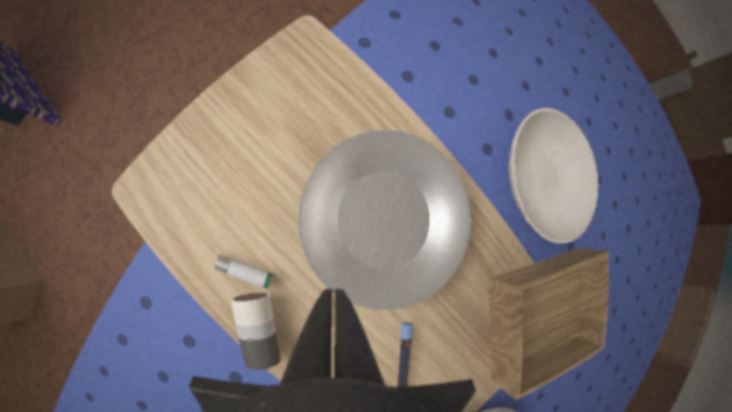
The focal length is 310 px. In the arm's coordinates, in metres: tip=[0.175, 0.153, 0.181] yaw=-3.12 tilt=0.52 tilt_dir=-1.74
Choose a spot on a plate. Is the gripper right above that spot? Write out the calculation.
Plate: pixel (384, 219)
Where the gripper would land: (320, 263)
Error right in the picture ≈ 0.058 m
Error up in the picture ≈ 0.037 m
Picture right, in the arm's axes = (cos(yaw), sin(yaw)) = (cos(-3.12), sin(-3.12)) = (-1.000, -0.022)
Picture up, in the arm's axes = (-sin(yaw), cos(yaw)) = (0.022, -1.000)
Move = error right · picture right + error up · picture up = 0.058 · (-1.000, -0.022) + 0.037 · (0.022, -1.000) = (-0.057, -0.038) m
Goal = tip + move = (0.175, 0.153) + (-0.057, -0.038) = (0.118, 0.115) m
Length of the move = √((-0.057)² + (-0.038)²) = 0.069 m
Lined up (within 0.02 m)? 0.069 ≥ 0.02, so no
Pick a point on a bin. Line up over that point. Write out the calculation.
Bin: pixel (547, 318)
Where the gripper would land: (320, 263)
Error right in the picture ≈ 0.268 m
Error up in the picture ≈ -0.081 m
Picture right, in the arm's axes = (cos(yaw), sin(yaw)) = (cos(-3.12), sin(-3.12)) = (-1.000, -0.022)
Picture up, in the arm's axes = (-sin(yaw), cos(yaw)) = (0.022, -1.000)
Move = error right · picture right + error up · picture up = 0.268 · (-1.000, -0.022) + (-0.081) · (0.022, -1.000) = (-0.270, 0.075) m
Goal = tip + move = (0.175, 0.153) + (-0.270, 0.075) = (-0.095, 0.228) m
Length of the move = √((-0.270)² + 0.075²) = 0.280 m
Already lined up (within 0.02 m)? 0.280 ≥ 0.02, so no
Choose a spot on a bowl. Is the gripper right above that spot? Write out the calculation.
Bowl: pixel (553, 175)
Where the gripper would land: (320, 263)
Error right in the picture ≈ 0.271 m
Error up in the picture ≈ 0.088 m
Picture right, in the arm's axes = (cos(yaw), sin(yaw)) = (cos(-3.12), sin(-3.12)) = (-1.000, -0.022)
Picture up, in the arm's axes = (-sin(yaw), cos(yaw)) = (0.022, -1.000)
Move = error right · picture right + error up · picture up = 0.271 · (-1.000, -0.022) + 0.088 · (0.022, -1.000) = (-0.269, -0.094) m
Goal = tip + move = (0.175, 0.153) + (-0.269, -0.094) = (-0.094, 0.059) m
Length of the move = √((-0.269)² + (-0.094)²) = 0.285 m
Lined up (within 0.02 m)? 0.285 ≥ 0.02, so no
